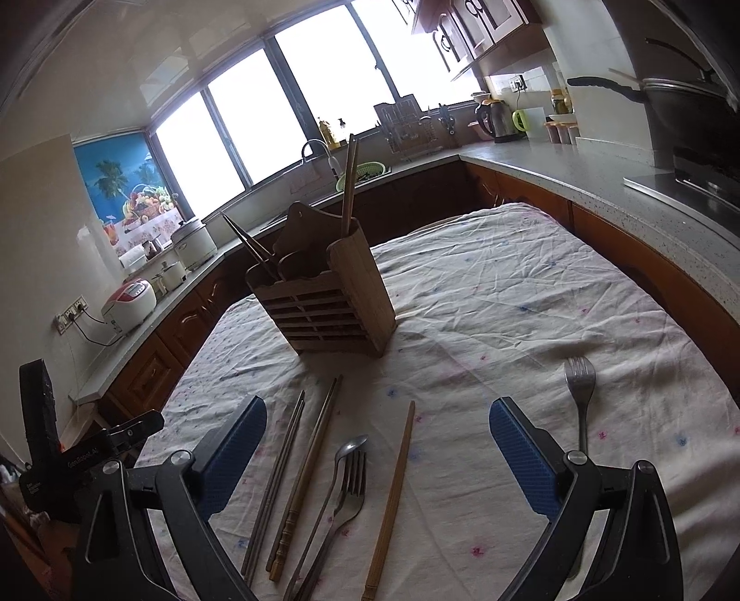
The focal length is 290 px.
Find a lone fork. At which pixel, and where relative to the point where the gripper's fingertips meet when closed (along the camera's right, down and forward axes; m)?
[580,393], offset (0.158, 0.023, 0.045)

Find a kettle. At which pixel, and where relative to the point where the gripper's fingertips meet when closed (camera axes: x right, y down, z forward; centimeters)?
(492, 118), offset (58.0, -103.0, 94.6)

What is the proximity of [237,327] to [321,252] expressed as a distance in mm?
354

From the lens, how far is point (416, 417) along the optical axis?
23.8 cm

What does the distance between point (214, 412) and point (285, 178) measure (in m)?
1.847

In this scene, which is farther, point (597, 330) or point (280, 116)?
point (280, 116)

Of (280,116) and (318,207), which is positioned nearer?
(318,207)

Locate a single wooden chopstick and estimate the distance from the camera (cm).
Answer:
[393, 495], 18.4 cm

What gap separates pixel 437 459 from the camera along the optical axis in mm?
197

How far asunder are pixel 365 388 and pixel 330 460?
0.285ft

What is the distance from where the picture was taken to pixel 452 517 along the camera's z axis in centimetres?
15.4

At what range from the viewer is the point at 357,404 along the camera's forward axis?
0.278 metres

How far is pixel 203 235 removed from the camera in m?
1.569

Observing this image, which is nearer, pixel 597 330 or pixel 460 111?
pixel 597 330

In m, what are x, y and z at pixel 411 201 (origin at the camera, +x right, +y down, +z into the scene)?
(0.176, -0.570, 1.317)

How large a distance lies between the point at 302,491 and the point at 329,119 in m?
2.146

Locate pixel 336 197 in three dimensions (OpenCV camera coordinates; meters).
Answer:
(-0.199, -0.596, 1.322)

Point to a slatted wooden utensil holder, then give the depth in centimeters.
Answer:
[329,304], 30.3 centimeters

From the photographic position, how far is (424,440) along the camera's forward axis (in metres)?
0.216

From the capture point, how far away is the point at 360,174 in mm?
1550

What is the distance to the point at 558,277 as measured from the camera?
0.298m
